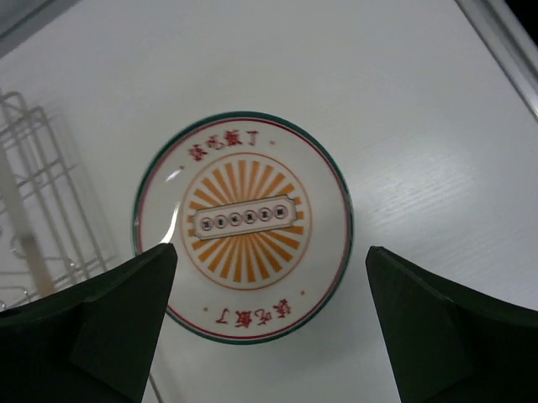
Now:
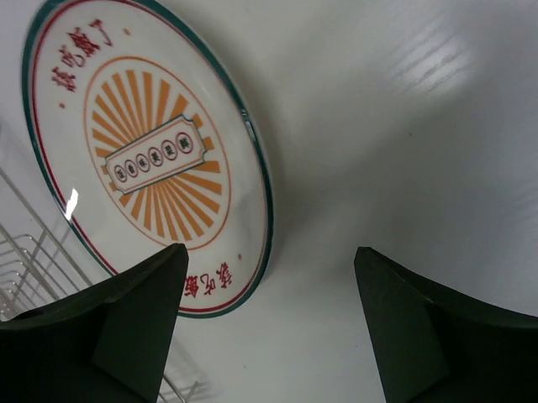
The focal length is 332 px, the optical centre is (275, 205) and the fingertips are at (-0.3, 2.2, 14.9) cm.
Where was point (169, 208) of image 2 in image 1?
[243, 255]
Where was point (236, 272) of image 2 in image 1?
[296, 305]
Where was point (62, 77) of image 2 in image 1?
[197, 151]
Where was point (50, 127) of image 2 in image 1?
[161, 178]
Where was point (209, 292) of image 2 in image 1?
[264, 323]
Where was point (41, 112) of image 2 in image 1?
[162, 167]
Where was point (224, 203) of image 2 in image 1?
[297, 255]
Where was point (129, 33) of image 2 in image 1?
[273, 143]
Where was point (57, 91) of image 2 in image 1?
[185, 157]
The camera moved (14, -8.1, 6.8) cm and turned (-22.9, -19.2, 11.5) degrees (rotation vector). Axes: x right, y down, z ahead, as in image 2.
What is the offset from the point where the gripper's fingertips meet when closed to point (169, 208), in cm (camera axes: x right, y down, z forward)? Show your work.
Match in image 1: (243, 255)
Lens distortion: small
Without the rotation = (243, 255) rotated by (22.9, 19.2, -11.5) degrees = (354, 113)
Parallax in x = 354 - 169 = 185 px
Pixels from centre = 354 - 275 = 79 px
Depth = (focal length * move right - pixels from centre * move ahead) / parallax = (332 * 14 - 79 * 6.8) / 185 = (4648 - 537.2) / 185 = 4110.8 / 185 = 22.2 cm
Right of the camera = (x - centre x) * depth / focal length = (169 - 275) * 22.2 / 332 = -7.1 cm
Down from the camera = (y - centre y) * depth / focal length = (208 - 205) * 22.2 / 332 = 0.2 cm
Offset = (right, down, depth) - fingertips = (-7.1, 0.2, 22.2) - (-0.3, 2.2, 14.9) = (-6.8, -2.0, 7.3) cm
Would the fingertips close on that exact spot? no
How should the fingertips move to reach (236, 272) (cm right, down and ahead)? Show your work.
Match in image 1: (296, 305)
Lens distortion: small
Without the rotation = (296, 305) rotated by (22.9, 19.2, -11.5) degrees = (420, 153)
Parallax in x = 420 - 236 = 184 px
Pixels from centre = 420 - 275 = 145 px
Depth = (focal length * move right - pixels from centre * move ahead) / parallax = (332 * 14 - 145 * 6.8) / 184 = (4648 - 986) / 184 = 3662 / 184 = 19.9 cm
Right of the camera = (x - centre x) * depth / focal length = (236 - 275) * 19.9 / 332 = -2.3 cm
Down from the camera = (y - centre y) * depth / focal length = (272 - 205) * 19.9 / 332 = 4.0 cm
Offset = (right, down, depth) - fingertips = (-2.3, 4.0, 19.9) - (-0.3, 2.2, 14.9) = (-2.0, 1.8, 5.0) cm
Would the fingertips close on that exact spot? no
